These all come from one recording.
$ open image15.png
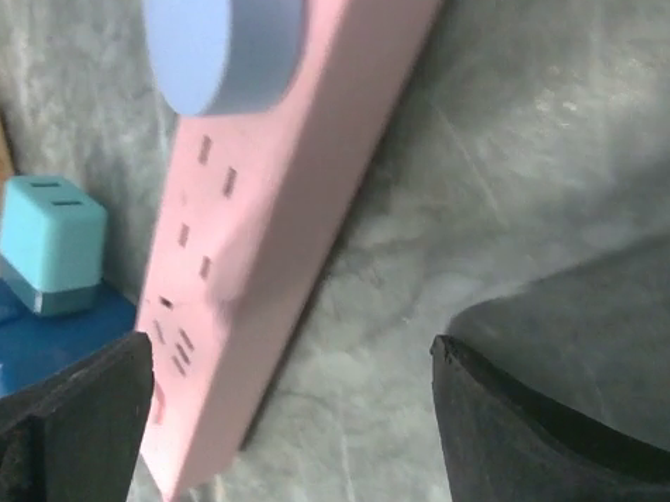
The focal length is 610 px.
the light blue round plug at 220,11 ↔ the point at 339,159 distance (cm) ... 4.3
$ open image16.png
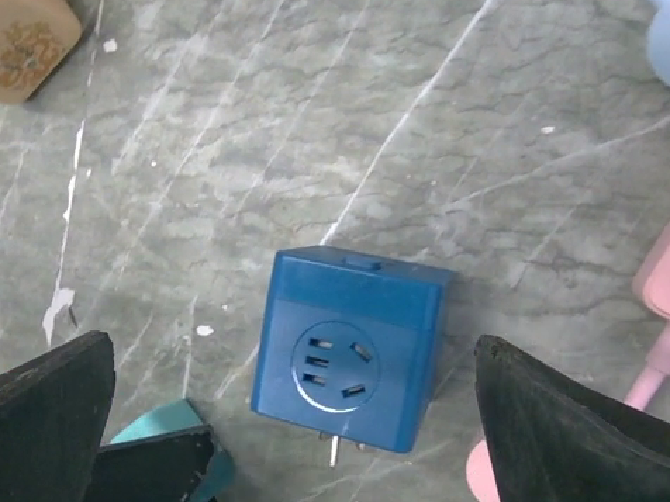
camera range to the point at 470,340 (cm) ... 25.4
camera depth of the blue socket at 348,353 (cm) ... 20.5
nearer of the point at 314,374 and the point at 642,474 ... point at 642,474
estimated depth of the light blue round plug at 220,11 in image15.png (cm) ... 10.2
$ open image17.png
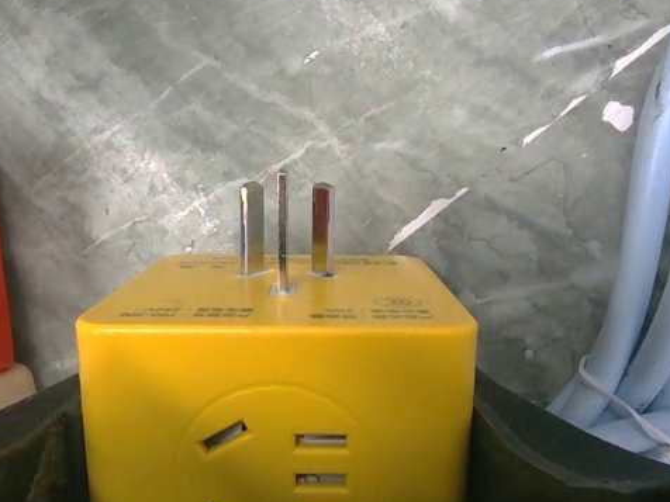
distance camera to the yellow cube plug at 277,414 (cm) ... 8.4
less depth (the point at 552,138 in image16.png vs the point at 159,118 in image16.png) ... point at 552,138 in image16.png
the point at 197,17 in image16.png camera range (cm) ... 27.8
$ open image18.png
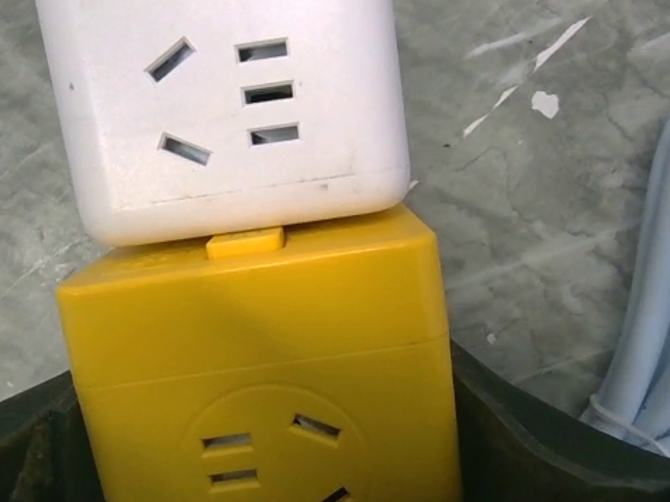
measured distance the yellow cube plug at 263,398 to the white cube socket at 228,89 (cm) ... 4.8
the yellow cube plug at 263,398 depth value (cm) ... 9.3
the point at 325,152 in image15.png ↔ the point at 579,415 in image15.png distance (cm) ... 7.1
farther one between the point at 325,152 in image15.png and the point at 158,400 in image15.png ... point at 158,400 in image15.png
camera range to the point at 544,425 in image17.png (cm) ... 8.9
